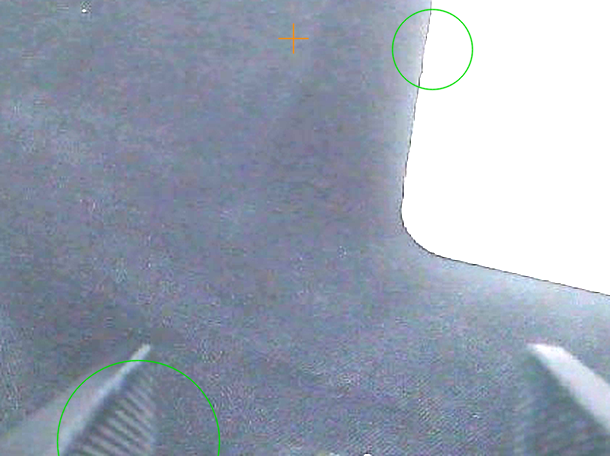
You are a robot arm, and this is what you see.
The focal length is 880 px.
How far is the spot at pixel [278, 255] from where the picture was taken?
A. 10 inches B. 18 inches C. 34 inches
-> B
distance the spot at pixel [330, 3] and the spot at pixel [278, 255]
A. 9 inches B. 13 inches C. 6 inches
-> A
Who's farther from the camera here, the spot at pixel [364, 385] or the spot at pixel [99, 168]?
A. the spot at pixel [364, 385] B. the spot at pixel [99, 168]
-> B
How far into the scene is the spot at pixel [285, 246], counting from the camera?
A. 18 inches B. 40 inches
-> A
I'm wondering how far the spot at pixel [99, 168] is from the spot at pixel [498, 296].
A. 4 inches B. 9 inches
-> B
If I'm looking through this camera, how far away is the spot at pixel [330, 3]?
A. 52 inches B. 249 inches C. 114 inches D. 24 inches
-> D
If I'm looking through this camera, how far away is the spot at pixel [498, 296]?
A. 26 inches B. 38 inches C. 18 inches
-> C
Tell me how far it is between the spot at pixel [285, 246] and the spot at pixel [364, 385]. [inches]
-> 4 inches
